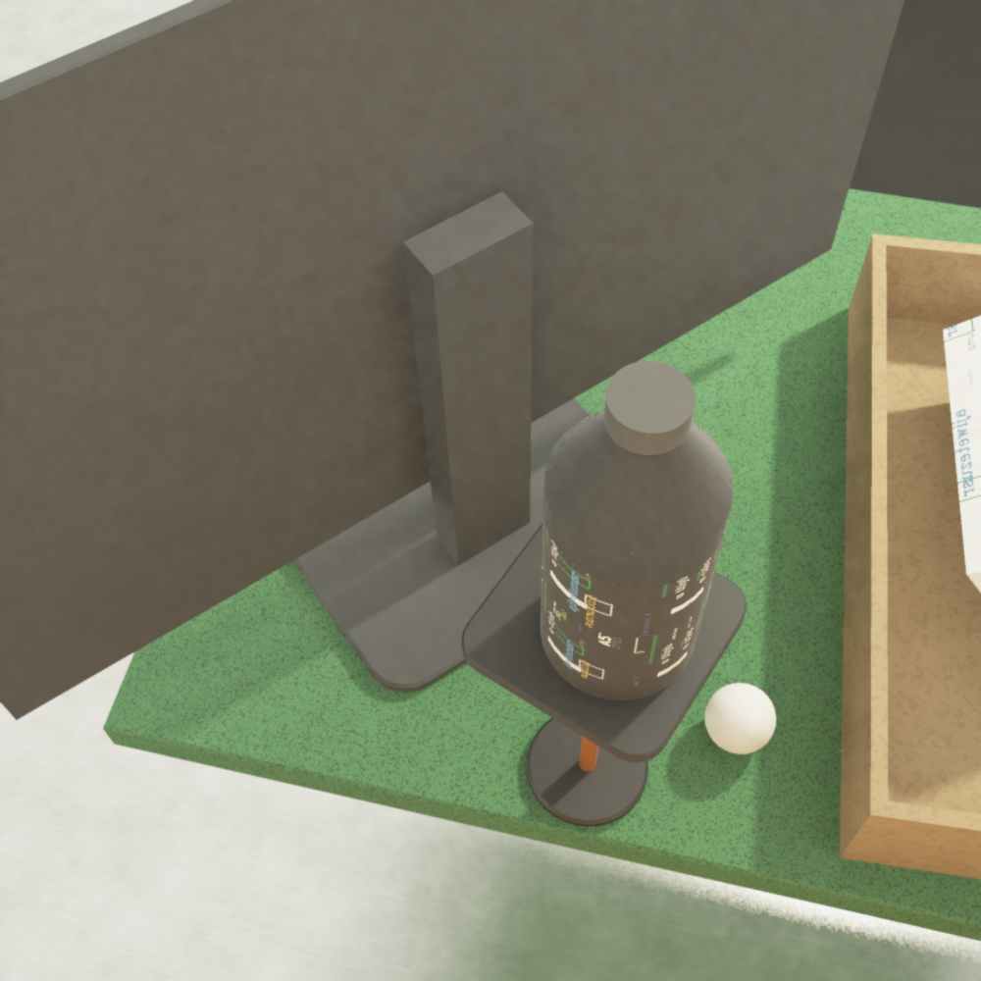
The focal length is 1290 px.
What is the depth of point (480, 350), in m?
0.643
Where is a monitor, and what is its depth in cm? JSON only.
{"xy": [370, 288], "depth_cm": 60.1}
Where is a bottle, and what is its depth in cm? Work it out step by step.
Position in the image: (631, 536)
Edge pixels: (542, 527), (723, 533)
Apparent size = √((723 − 542)² + (533 − 527)²) = 181 px
Real size ≈ 6.7 cm
Distance = focal length × real size ÷ apparent size = 1290 × 6.7 ÷ 181 = 47.8 cm
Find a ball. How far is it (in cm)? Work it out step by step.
Position in the image: (740, 718)
Edge pixels: (705, 719), (775, 719)
Apparent size = 775 − 705 = 70 px
Real size ≈ 3.9 cm
Distance = focal length × real size ÷ apparent size = 1290 × 3.9 ÷ 70 = 71.9 cm
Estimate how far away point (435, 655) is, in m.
0.773
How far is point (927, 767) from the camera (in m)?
0.737
